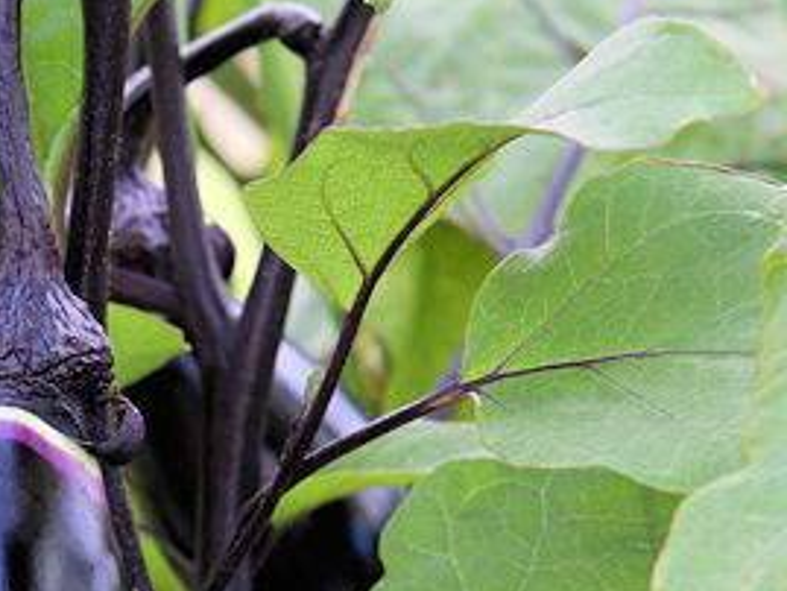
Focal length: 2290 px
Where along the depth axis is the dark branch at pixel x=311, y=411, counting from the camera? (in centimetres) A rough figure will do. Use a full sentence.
The estimated depth of the dark branch at pixel x=311, y=411 from the camera is 58 centimetres.
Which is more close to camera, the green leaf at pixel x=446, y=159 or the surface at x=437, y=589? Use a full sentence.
In the comparison between the green leaf at pixel x=446, y=159 and the surface at x=437, y=589, the closer to the camera is the green leaf at pixel x=446, y=159.
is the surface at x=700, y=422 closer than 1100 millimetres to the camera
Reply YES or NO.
YES
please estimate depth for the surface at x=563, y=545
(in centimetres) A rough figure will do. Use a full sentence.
The camera is separated from the surface at x=563, y=545 by 65 centimetres.
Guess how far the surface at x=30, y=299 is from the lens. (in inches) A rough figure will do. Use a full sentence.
The distance between the lens and the surface at x=30, y=299 is 21 inches.
